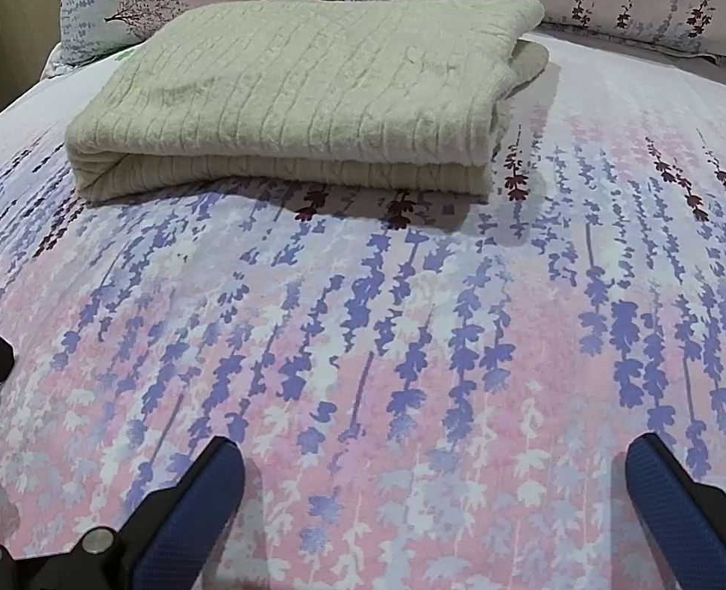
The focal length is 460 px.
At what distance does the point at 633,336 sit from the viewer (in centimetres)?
12.6

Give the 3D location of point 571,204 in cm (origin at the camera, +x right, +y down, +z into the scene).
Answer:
(8.4, -3.8, 17.0)

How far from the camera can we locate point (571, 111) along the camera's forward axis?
0.737ft

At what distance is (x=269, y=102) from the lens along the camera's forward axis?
0.553 feet

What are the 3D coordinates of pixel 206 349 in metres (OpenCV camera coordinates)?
(-0.052, 0.017, 0.145)

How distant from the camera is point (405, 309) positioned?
144 mm

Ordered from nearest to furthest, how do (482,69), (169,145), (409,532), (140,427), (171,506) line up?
1. (171,506)
2. (409,532)
3. (140,427)
4. (482,69)
5. (169,145)

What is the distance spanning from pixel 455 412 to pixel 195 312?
0.314 feet

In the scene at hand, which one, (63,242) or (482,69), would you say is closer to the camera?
(482,69)

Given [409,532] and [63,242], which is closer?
[409,532]

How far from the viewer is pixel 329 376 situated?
0.132m

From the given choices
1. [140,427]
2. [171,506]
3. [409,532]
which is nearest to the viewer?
[171,506]

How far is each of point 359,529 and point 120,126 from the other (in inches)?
7.70

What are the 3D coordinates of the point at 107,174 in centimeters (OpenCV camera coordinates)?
(-13.6, -6.3, 20.8)

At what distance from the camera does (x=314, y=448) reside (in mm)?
117

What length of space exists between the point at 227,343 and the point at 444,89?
0.383 ft

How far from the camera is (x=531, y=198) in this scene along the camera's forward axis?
0.175 metres

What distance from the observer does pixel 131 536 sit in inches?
2.72

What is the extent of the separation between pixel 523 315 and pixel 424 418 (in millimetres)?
47

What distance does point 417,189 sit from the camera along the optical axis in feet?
0.607

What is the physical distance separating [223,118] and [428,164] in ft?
0.279

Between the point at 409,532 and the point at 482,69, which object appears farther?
the point at 482,69

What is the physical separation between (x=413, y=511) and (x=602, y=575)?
0.050 m
